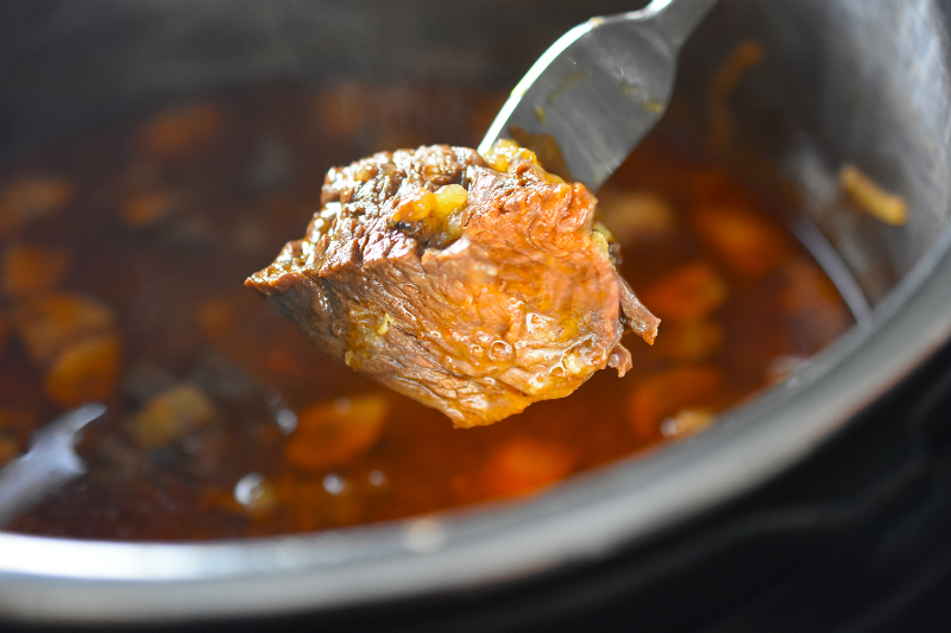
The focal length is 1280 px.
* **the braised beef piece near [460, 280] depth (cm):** 21
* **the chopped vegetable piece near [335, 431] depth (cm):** 28
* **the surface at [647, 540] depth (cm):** 17
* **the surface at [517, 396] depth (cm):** 22
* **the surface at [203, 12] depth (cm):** 36
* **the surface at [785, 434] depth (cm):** 17
